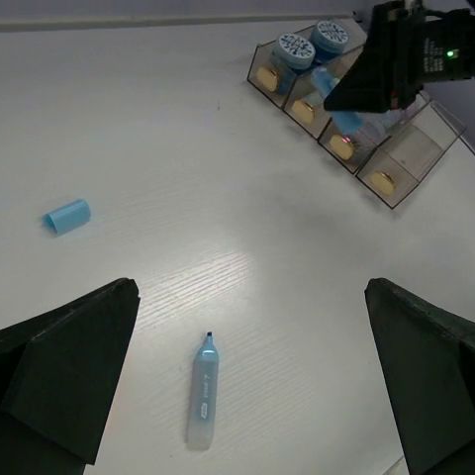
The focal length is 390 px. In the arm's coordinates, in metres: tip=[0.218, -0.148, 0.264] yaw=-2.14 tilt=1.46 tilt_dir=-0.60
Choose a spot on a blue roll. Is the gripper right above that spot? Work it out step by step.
Blue roll: at (66, 218)
Spot straight below the gripper: (173, 403)
Offset right in the image ≈ -0.131 m
Offset up in the image ≈ 0.166 m
Image right, in the arm's axes = (cos(yaw), sin(yaw)) = (cos(-2.14), sin(-2.14)) = (-0.539, -0.842)
Image up, in the arm's axes = (-sin(yaw), cos(yaw)) = (0.842, -0.539)
Move = offset right × image right + offset up × image up = -0.131 × (-0.539, -0.842) + 0.166 × (0.842, -0.539) = (0.210, 0.021) m
Goal = tip + move = (0.218, -0.148) + (0.210, 0.021) = (0.428, -0.127) m
Distance to move = √(0.210² + 0.021²) = 0.211 m
Lined up (within 0.02 m)? 0.211 ≥ 0.02, so no
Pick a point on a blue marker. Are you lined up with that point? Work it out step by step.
Blue marker: at (200, 432)
Spot straight below the gripper: (173, 403)
Offset right in the image ≈ 0.025 m
Offset up in the image ≈ -0.024 m
Image right, in the arm's axes = (cos(yaw), sin(yaw)) = (cos(-2.14), sin(-2.14)) = (-0.539, -0.842)
Image up, in the arm's axes = (-sin(yaw), cos(yaw)) = (0.842, -0.539)
Move = offset right × image right + offset up × image up = 0.025 × (-0.539, -0.842) + (-0.024) × (0.842, -0.539) = (-0.034, -0.008) m
Goal = tip + move = (0.218, -0.148) + (-0.034, -0.008) = (0.184, -0.156) m
Distance to move = √((-0.034)² + (-0.008)²) = 0.035 m
Lined up (within 0.02 m)? 0.035 ≥ 0.02, so no
